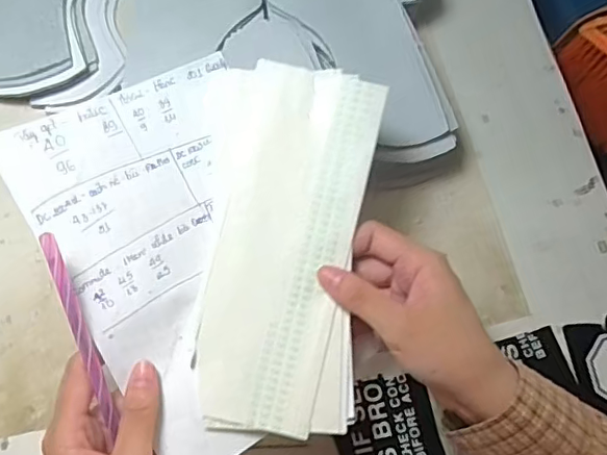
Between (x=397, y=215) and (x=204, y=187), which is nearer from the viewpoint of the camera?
(x=204, y=187)

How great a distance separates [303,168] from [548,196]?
0.718 feet

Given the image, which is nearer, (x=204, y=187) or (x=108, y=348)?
(x=108, y=348)

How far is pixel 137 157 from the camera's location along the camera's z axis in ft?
1.095

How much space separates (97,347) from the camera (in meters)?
0.304

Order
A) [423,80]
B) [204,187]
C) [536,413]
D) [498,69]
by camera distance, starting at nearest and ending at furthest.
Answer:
[536,413] < [204,187] < [423,80] < [498,69]

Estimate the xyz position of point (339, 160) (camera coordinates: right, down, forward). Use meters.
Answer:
(0.021, -0.038, 0.342)

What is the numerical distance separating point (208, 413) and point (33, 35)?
1.039ft

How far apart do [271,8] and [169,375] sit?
0.910 feet

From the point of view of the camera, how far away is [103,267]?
1.022 ft

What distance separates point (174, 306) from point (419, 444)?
0.187 metres

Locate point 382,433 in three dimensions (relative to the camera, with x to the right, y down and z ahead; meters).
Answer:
(0.052, 0.136, 0.388)

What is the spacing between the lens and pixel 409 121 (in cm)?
41.6

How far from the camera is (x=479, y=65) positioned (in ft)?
1.604

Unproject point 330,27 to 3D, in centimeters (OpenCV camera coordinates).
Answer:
(1.9, -14.5, 43.6)

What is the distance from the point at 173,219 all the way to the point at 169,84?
3.15 inches

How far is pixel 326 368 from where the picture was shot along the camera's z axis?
32.8 cm

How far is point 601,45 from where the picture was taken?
0.502 meters

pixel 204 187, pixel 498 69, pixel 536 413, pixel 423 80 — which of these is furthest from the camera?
pixel 498 69

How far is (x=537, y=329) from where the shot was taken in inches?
16.57

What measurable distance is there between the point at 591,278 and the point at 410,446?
7.15 inches

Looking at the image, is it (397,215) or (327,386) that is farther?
(397,215)

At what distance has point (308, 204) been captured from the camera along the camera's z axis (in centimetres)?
34.0
